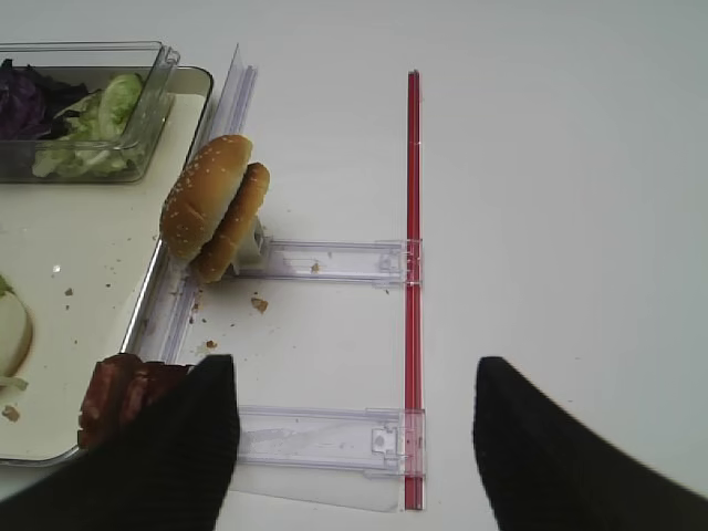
How far is the meat patties at (112, 389) beyond where the jaws currently end, along the gripper axis?
A: 80 mm B: 149 mm
B

Where is the meat patties at (112, 389) left-right relative to the gripper fingers, and how far?
A: left 132 mm B: right 132 mm
A

